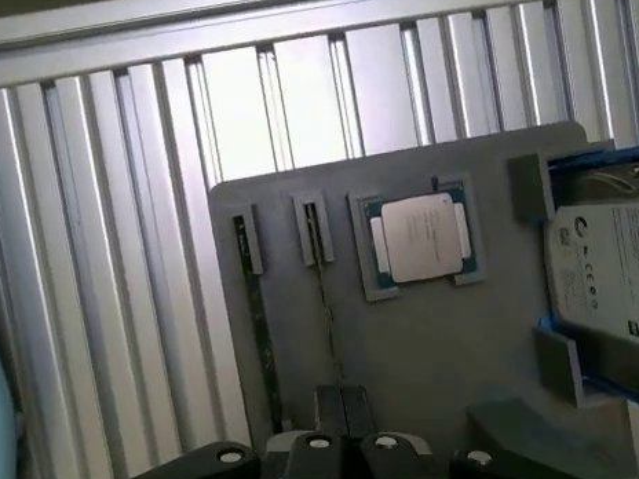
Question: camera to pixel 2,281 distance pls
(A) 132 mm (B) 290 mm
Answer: B

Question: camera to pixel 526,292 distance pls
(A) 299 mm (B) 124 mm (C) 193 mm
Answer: A

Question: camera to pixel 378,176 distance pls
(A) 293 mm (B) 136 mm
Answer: A

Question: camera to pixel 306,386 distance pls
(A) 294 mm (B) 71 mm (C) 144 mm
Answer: A

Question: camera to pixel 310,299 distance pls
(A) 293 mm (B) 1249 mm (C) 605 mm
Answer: A

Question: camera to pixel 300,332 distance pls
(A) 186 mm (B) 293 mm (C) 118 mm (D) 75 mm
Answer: B

